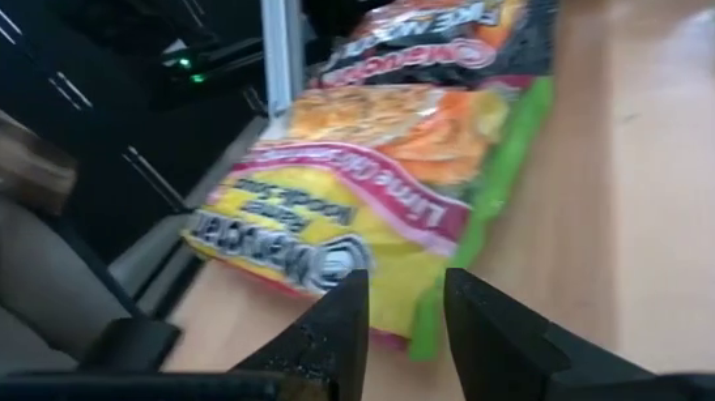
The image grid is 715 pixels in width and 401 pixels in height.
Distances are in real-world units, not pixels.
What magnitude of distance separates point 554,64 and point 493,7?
48mm

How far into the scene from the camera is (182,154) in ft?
7.091

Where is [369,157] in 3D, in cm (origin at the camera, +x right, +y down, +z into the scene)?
(0.4, -1.6, 15.8)

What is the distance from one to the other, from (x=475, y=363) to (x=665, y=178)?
0.091m

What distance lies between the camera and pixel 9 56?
5.347ft

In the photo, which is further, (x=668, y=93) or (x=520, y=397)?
(x=668, y=93)

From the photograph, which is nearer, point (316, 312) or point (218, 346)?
point (316, 312)

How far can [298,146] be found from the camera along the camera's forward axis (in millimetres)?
187

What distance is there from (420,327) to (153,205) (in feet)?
7.184

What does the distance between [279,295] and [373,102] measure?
0.094 metres

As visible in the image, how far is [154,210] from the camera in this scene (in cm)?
206.4

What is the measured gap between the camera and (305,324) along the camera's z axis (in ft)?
0.236

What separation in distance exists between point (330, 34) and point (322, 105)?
135mm

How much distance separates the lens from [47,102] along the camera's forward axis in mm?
1729

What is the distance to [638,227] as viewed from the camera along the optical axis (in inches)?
4.66

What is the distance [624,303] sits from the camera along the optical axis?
106mm

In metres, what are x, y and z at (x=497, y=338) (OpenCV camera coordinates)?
(0.024, 0.024, 0.071)

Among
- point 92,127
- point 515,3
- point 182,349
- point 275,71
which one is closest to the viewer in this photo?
point 182,349

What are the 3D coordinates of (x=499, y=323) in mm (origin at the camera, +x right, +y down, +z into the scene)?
(25, 21, 72)

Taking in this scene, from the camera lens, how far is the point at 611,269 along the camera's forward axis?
0.114m

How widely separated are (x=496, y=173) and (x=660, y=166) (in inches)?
1.95

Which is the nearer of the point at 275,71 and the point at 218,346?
the point at 218,346

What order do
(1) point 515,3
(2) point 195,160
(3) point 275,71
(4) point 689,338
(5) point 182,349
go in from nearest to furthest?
(4) point 689,338 < (5) point 182,349 < (1) point 515,3 < (3) point 275,71 < (2) point 195,160
